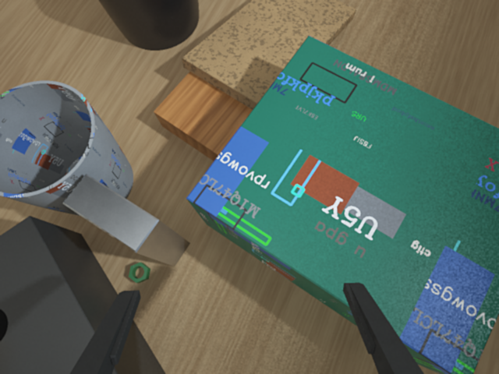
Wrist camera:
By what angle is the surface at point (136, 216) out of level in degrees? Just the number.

0

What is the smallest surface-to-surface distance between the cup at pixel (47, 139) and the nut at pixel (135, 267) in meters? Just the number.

0.047

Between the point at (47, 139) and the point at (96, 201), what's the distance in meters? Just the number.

0.101

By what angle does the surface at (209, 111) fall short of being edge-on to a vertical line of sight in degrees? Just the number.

90

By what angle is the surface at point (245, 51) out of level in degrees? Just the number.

10

